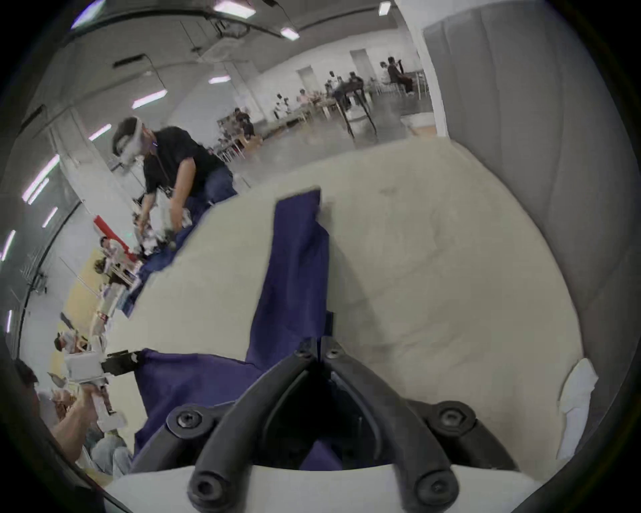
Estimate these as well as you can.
[request] Depth of pixel (x=306, y=164) from the viewer in meters?
[reply] 2.435 meters.
[request] Please verify whether the lens is less than 0.18 meters from pixel (x=443, y=212).
[reply] No.
[request] State how much farther from the camera pixel (x=451, y=156) is than pixel (x=426, y=335). I need it in meters.
[reply] 0.210 meters.
[request] How far does pixel (x=441, y=323) lie from the point of view of this shot in meters?
[reply] 0.192 meters.
